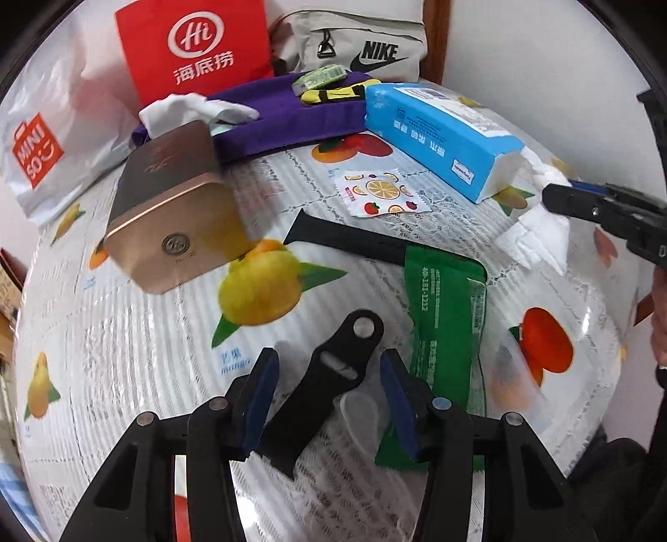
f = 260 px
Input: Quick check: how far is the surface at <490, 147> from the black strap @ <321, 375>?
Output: 19.6 cm.
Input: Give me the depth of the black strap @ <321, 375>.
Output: 12.1 cm.
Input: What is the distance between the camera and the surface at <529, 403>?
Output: 10.5 cm.
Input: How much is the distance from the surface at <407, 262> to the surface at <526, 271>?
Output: 10.3 cm.
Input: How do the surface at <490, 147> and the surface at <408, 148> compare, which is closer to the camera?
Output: The surface at <490, 147>.
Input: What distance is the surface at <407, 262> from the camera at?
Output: 14.8 cm.
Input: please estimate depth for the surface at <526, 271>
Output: 15.2 cm.
